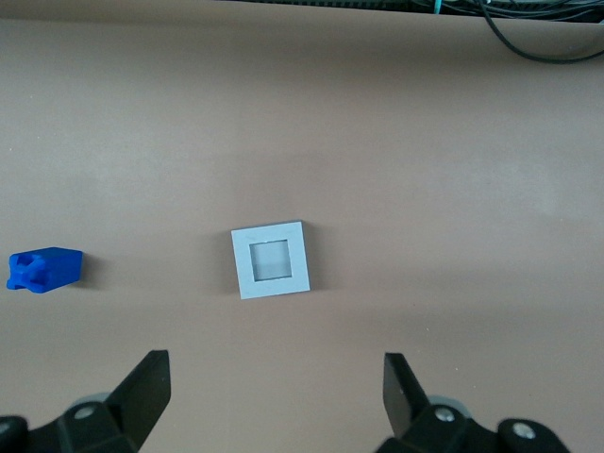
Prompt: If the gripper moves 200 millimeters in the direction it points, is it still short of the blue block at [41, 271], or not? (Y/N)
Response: Y

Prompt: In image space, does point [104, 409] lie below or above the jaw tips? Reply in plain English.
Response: Point [104, 409] appears below the jaw tips in the picture.

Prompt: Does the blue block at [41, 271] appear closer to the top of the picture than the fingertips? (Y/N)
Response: Y.

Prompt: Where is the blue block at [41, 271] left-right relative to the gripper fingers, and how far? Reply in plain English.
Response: That's 329 millimeters to the left.

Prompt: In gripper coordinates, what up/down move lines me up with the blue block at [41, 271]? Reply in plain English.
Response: You'd move 42 millimeters down.

